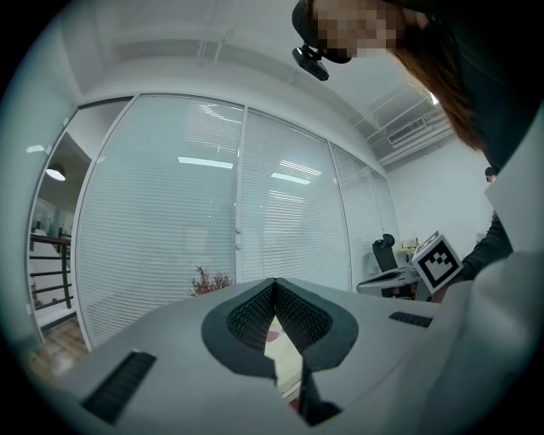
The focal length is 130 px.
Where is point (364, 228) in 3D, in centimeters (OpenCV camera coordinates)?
(110.7, 14.3, 138.0)

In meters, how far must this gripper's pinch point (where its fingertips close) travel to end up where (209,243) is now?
0.67

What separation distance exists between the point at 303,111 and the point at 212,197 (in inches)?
67.75

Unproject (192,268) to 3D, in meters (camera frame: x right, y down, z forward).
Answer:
(-0.431, 0.274, 0.587)

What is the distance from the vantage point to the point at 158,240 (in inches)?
21.08

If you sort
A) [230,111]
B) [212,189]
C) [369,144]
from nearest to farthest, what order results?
[212,189]
[230,111]
[369,144]

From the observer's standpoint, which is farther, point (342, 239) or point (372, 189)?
point (372, 189)

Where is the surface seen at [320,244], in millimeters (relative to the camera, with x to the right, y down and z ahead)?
(387, 222, 1007)

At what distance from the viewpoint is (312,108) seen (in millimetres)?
1607

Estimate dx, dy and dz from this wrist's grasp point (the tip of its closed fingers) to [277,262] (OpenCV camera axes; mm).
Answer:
(16, 245, 699)

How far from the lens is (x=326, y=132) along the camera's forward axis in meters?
1.57

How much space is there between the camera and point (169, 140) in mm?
643

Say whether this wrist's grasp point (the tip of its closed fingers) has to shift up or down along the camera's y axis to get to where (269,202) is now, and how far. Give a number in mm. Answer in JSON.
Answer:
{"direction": "up", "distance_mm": 156}

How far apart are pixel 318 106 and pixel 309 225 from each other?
2.16 metres

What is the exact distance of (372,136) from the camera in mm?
2425

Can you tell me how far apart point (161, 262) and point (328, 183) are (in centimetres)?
146.6

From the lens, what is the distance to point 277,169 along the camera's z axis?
981 millimetres

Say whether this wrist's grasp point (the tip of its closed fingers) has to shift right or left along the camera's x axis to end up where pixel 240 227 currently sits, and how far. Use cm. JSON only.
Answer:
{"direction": "left", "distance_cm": 20.7}

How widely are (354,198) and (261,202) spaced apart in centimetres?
123.3

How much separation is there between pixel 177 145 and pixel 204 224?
575 millimetres

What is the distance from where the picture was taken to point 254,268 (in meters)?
0.74

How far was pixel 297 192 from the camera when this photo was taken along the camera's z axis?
3.339 ft

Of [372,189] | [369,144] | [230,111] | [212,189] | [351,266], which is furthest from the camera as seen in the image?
[369,144]

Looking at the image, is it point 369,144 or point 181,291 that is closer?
point 181,291

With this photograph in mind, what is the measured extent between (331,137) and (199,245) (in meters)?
2.02

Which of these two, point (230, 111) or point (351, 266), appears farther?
point (351, 266)

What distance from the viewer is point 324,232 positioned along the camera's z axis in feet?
3.45
